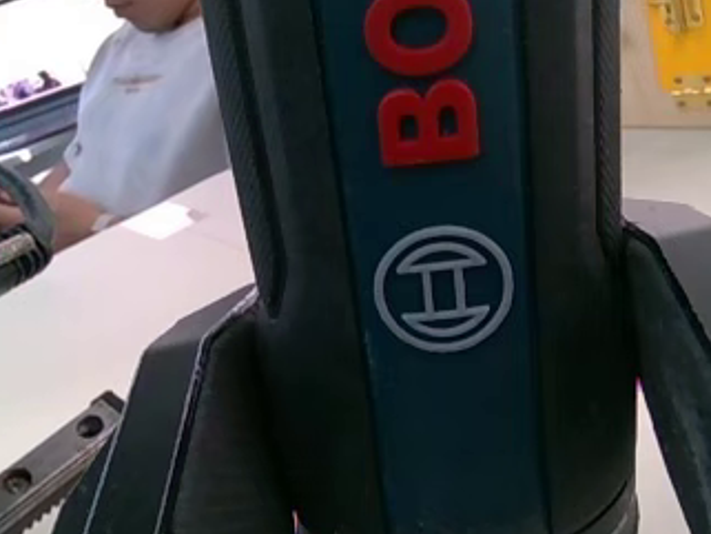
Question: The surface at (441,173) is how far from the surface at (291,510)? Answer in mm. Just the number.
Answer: 41

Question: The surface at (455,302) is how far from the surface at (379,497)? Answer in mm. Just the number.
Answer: 21

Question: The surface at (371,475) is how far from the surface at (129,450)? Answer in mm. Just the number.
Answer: 23

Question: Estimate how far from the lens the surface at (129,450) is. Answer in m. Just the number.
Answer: 0.067

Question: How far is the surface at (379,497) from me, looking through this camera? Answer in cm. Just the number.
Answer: 8.1

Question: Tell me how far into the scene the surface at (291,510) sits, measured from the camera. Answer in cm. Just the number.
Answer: 8.9

